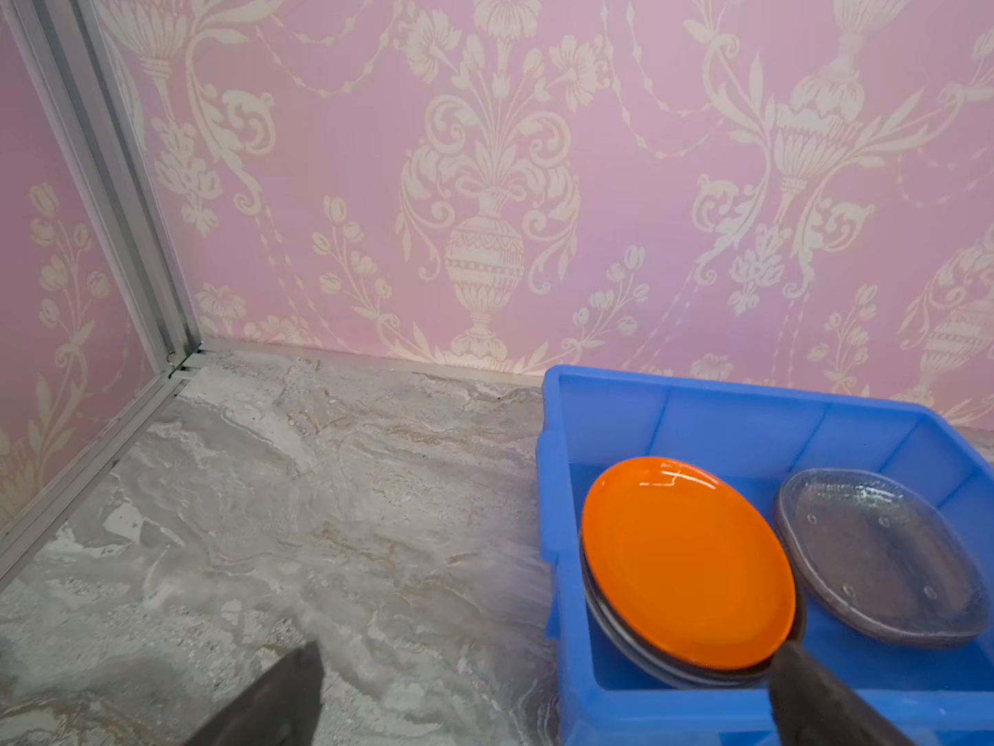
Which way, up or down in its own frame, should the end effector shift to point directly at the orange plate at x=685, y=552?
down

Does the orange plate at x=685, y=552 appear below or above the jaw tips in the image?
above

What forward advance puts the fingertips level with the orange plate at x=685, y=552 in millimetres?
192

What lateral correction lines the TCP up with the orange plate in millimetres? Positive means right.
102

